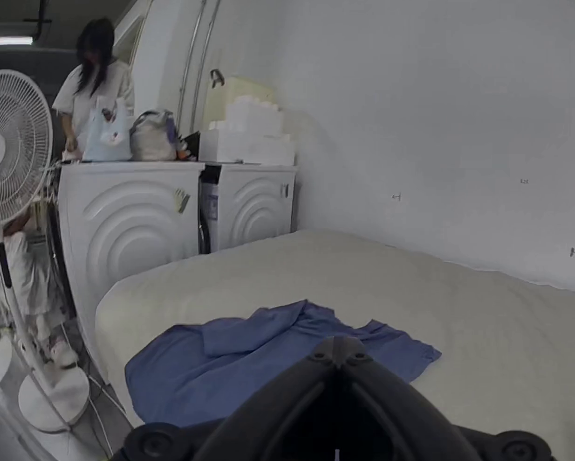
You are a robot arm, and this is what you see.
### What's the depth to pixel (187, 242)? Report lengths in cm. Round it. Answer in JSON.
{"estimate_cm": 107}

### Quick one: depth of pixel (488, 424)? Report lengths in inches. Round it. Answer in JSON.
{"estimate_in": 11}

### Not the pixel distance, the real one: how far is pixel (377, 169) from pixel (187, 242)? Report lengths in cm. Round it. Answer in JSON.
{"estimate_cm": 103}

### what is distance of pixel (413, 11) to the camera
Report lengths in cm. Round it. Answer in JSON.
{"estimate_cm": 106}

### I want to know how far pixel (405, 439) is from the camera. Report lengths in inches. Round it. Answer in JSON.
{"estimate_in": 2}

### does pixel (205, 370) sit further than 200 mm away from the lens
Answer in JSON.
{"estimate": true}

